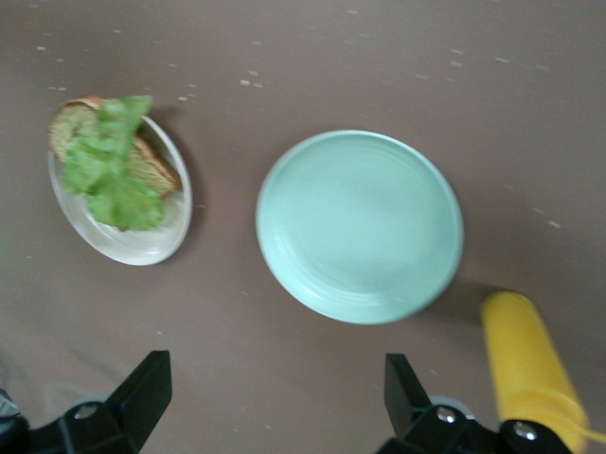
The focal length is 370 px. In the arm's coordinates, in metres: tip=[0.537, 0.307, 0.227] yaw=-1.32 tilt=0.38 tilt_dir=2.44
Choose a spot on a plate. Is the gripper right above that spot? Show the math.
Plate: pixel (361, 222)
Spot straight below the gripper: (363, 216)
Error right in the picture ~ -0.002 m
Error up in the picture ~ -0.007 m
Picture right, in the arm's axes = (cos(yaw), sin(yaw)) = (cos(-1.32), sin(-1.32)) = (0.248, -0.969)
Picture up, in the arm's axes = (-sin(yaw), cos(yaw)) = (0.969, 0.248)
Move = error right * picture right + error up * picture up = -0.002 * (0.248, -0.969) + (-0.007) * (0.969, 0.248) = (-0.007, 0.000) m
Target = tip + move = (0.537, 0.307) + (-0.007, 0.000) = (0.530, 0.307) m
Length of the move = sqrt((-0.007)**2 + 0.000**2) = 0.007 m
Lined up (within 0.02 m)? 0.007 < 0.02, so yes
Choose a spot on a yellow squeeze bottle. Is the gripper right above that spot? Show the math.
Yellow squeeze bottle: pixel (533, 387)
Spot straight below the gripper: (363, 216)
Error right in the picture ~ 0.137 m
Error up in the picture ~ -0.070 m
Picture right, in the arm's axes = (cos(yaw), sin(yaw)) = (cos(-1.32), sin(-1.32)) = (0.248, -0.969)
Picture up, in the arm's axes = (-sin(yaw), cos(yaw)) = (0.969, 0.248)
Move = error right * picture right + error up * picture up = 0.137 * (0.248, -0.969) + (-0.070) * (0.969, 0.248) = (-0.034, -0.150) m
Target = tip + move = (0.537, 0.307) + (-0.034, -0.150) = (0.503, 0.157) m
Length of the move = sqrt((-0.034)**2 + (-0.150)**2) = 0.154 m
Lined up (within 0.02 m)? 0.154 >= 0.02, so no
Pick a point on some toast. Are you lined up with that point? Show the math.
Toast: pixel (74, 118)
Spot straight below the gripper: (363, 216)
Error right in the picture ~ -0.310 m
Error up in the picture ~ 0.096 m
Picture right, in the arm's axes = (cos(yaw), sin(yaw)) = (cos(-1.32), sin(-1.32)) = (0.248, -0.969)
Picture up, in the arm's axes = (-sin(yaw), cos(yaw)) = (0.969, 0.248)
Move = error right * picture right + error up * picture up = -0.310 * (0.248, -0.969) + 0.096 * (0.969, 0.248) = (0.016, 0.324) m
Target = tip + move = (0.537, 0.307) + (0.016, 0.324) = (0.553, 0.631) m
Length of the move = sqrt(0.016**2 + 0.324**2) = 0.324 m
Lined up (within 0.02 m)? 0.324 >= 0.02, so no
